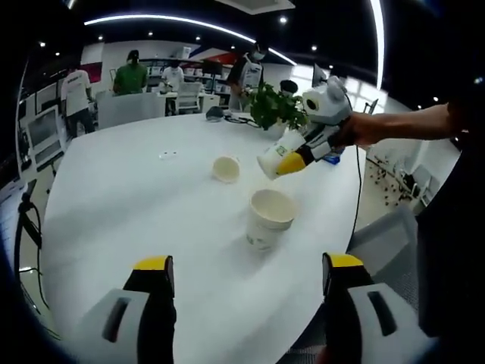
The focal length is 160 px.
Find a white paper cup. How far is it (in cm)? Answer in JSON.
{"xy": [224, 167], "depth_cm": 42.6}
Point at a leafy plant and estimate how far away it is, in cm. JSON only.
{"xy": [271, 106], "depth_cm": 71.7}
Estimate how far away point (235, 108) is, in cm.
155.3
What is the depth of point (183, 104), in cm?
252.2
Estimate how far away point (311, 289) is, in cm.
21.8
